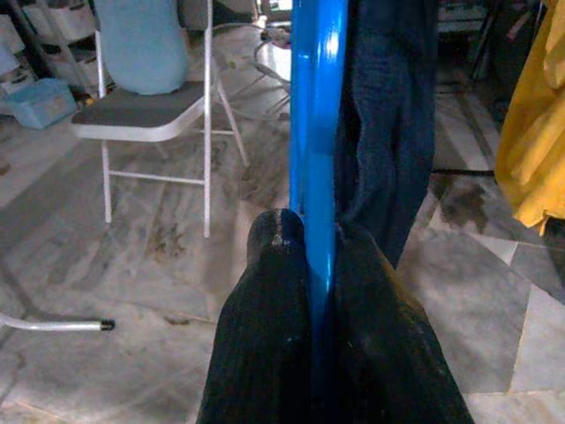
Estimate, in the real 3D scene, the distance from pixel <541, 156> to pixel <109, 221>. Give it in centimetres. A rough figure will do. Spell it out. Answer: One hundred twenty-eight centimetres.
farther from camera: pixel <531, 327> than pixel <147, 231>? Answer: No.
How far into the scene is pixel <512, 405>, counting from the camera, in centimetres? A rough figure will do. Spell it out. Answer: Seventy-seven centimetres.
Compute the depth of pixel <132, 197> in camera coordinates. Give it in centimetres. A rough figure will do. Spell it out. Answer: One hundred thirty-five centimetres.
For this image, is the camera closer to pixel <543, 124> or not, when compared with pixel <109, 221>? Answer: Yes.
